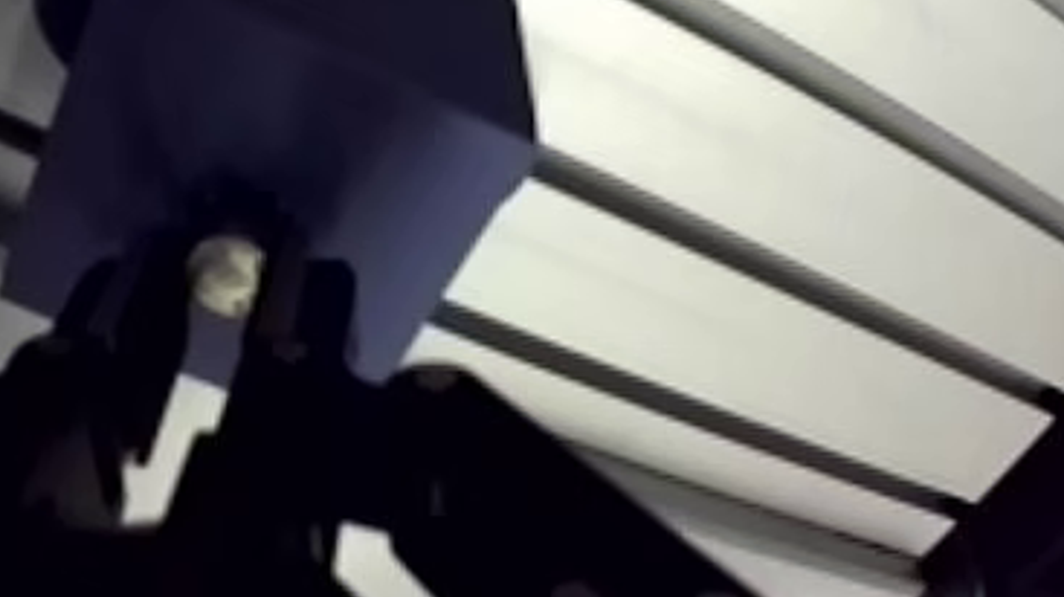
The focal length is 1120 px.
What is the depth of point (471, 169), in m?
0.182
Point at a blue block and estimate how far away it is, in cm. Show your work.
Position in the image: (300, 68)
Endpoints: (65, 68), (531, 161)
Span in pixels = sqrt((531 - 65)^2 + (161 - 68)^2) = 475 px
Physical span: about 7.8 cm
Distance = focal length * physical span / span in pixels = 1120 * 7.8 / 475 = 18.4 cm
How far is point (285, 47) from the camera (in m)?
0.174
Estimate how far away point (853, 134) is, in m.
0.258
